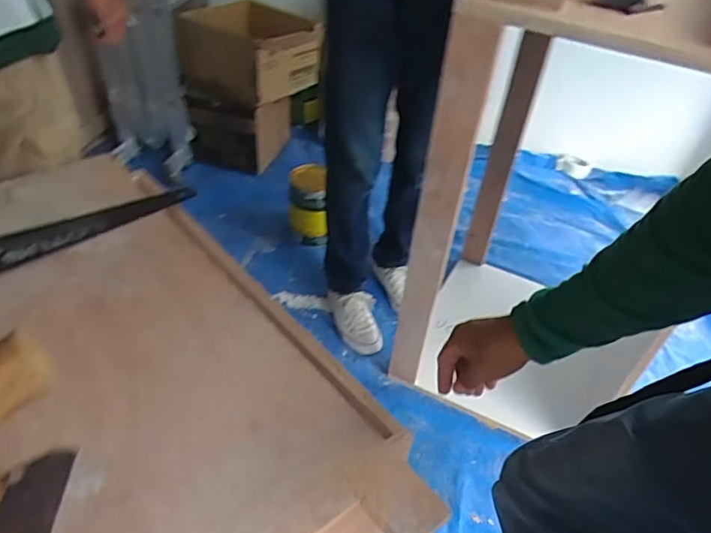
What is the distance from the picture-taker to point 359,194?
1.412 metres

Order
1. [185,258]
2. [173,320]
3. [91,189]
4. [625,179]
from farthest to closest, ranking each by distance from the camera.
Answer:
[625,179], [91,189], [185,258], [173,320]

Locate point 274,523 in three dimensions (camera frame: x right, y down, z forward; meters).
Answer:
(-0.089, 0.282, 0.558)

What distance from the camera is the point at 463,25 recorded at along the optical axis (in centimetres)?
82.5

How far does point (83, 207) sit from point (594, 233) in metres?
1.696

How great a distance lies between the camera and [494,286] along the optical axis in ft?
5.742

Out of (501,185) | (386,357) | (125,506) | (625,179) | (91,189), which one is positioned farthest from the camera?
(625,179)

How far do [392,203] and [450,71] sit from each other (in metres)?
0.633

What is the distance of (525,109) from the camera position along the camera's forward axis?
1.489 meters

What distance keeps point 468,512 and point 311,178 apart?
107.4 centimetres

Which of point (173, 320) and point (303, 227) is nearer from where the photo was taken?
point (173, 320)

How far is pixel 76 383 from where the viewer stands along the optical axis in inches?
26.04

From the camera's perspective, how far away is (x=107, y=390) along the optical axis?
667 mm

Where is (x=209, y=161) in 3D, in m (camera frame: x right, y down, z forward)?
(-0.563, -0.398, 2.118)

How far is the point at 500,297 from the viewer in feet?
5.746

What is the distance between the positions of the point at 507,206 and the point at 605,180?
51.0 cm

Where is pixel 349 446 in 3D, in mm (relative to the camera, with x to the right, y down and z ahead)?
(-7, 218, 626)

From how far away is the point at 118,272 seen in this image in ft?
2.785

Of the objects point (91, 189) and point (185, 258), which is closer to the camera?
point (185, 258)

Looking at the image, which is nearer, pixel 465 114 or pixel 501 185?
pixel 465 114

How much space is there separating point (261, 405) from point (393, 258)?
0.951 m

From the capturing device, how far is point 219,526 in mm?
554

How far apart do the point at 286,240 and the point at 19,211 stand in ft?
3.046
